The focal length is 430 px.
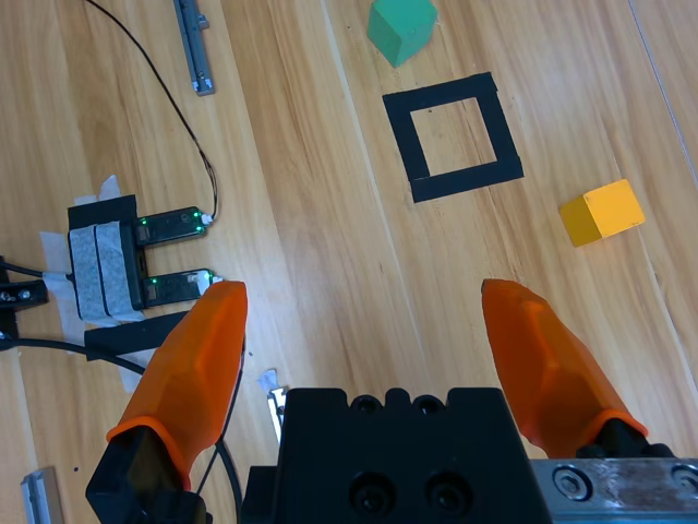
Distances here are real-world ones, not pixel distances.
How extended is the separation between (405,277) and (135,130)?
0.863 feet

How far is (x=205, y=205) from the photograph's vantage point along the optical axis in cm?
36.0

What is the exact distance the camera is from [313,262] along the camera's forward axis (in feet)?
1.177

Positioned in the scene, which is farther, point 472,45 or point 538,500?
point 472,45

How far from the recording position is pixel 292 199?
14.33 inches

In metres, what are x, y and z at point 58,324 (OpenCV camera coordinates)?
(-0.235, 0.043, 0.343)

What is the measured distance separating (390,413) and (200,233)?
0.302 m

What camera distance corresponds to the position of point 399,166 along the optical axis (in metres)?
0.372

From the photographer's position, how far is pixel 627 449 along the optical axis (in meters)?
0.084

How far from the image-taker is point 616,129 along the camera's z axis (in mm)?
386

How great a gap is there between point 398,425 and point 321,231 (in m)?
0.294

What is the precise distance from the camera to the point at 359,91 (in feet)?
1.243

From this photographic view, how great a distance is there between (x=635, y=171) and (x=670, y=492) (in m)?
0.393

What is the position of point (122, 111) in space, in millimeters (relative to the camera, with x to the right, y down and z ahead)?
(-195, -137, 366)

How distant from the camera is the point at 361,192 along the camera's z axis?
14.48 inches

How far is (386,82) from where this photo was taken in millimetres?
381

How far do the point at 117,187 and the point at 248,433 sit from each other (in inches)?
9.13

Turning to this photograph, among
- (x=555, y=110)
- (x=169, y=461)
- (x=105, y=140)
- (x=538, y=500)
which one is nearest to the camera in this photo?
(x=538, y=500)

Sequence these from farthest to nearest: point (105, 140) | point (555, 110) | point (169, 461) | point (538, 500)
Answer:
point (555, 110)
point (105, 140)
point (169, 461)
point (538, 500)

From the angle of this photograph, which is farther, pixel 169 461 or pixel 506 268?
pixel 506 268

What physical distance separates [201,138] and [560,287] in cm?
33.5

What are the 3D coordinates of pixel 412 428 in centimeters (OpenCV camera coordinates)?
(1.1, 2.8, 7.6)

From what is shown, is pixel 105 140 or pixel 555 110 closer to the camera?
pixel 105 140
